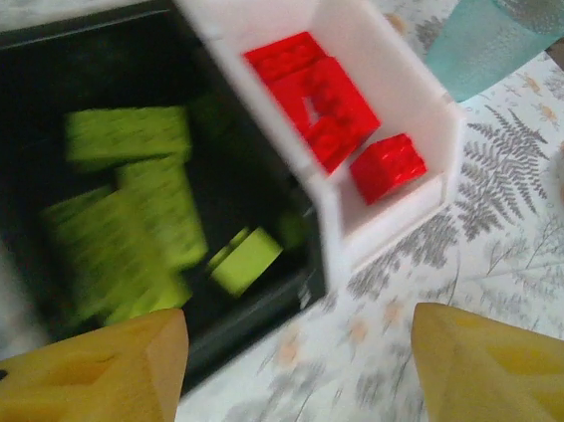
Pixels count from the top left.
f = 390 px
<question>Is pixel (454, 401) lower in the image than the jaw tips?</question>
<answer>Yes.</answer>
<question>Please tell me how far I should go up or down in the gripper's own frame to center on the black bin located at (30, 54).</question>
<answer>It's 4.8 cm up in the gripper's frame.</answer>
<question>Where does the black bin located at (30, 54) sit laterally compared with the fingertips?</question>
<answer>It comes to 12.4 cm left.</answer>
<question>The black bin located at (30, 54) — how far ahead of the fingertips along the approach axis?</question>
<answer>Around 11.8 cm forward.</answer>
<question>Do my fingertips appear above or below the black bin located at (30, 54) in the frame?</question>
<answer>In the frame, the fingertips are below the black bin located at (30, 54).</answer>
